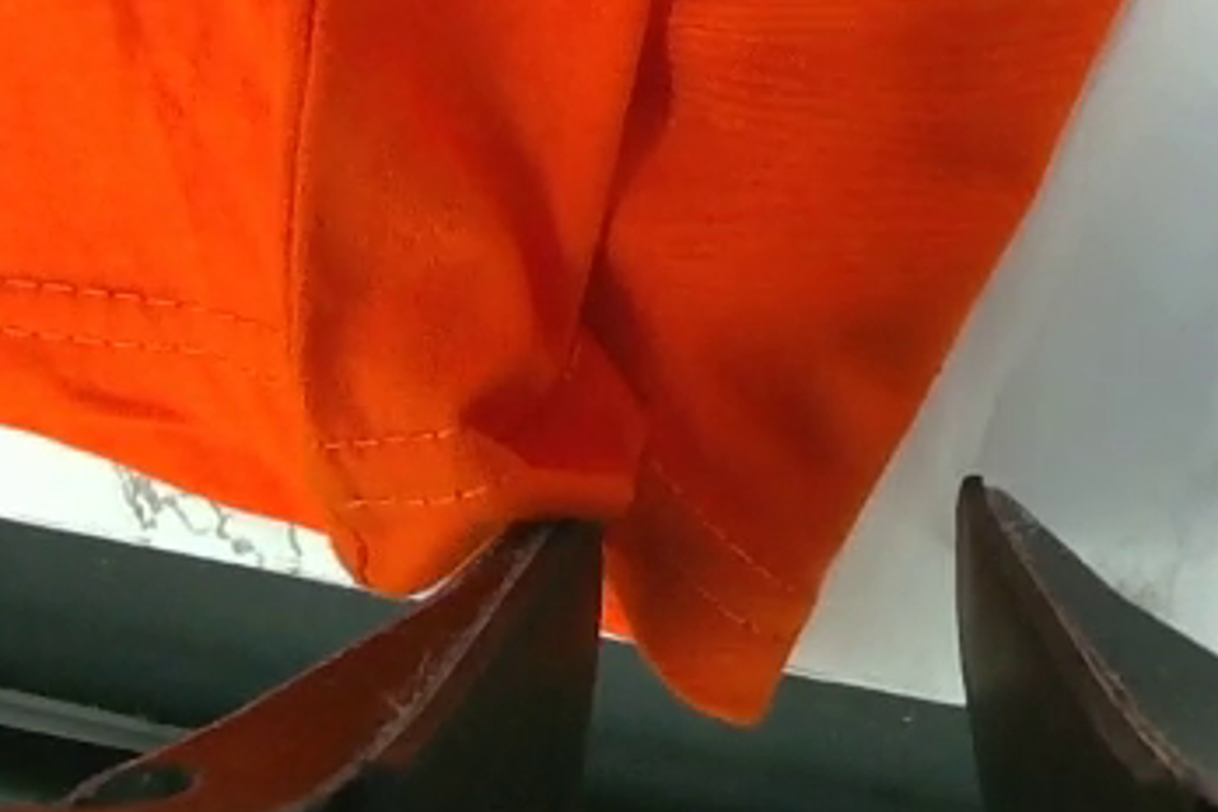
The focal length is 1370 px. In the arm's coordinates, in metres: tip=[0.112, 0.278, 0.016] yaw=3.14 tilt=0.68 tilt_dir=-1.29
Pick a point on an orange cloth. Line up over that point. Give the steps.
Orange cloth: pixel (407, 19)
Spot straight below the gripper: (776, 519)
Offset right in the picture ≈ -0.031 m
Offset up in the picture ≈ 0.054 m
Picture right, in the arm's axes = (cos(yaw), sin(yaw)) = (cos(3.14), sin(3.14)) = (-1.000, 0.002)
Picture up, in the arm's axes = (-sin(yaw), cos(yaw)) = (-0.002, -1.000)
Move = offset right × picture right + offset up × picture up = -0.031 × (-1.000, 0.002) + 0.054 × (-0.002, -1.000) = (0.031, -0.054) m
Goal = tip + move = (0.112, 0.278) + (0.031, -0.054) = (0.143, 0.224) m
Length of the move = √(0.031² + (-0.054)²) = 0.062 m
Lined up already (within 0.02 m)? 0.062 ≥ 0.02, so no
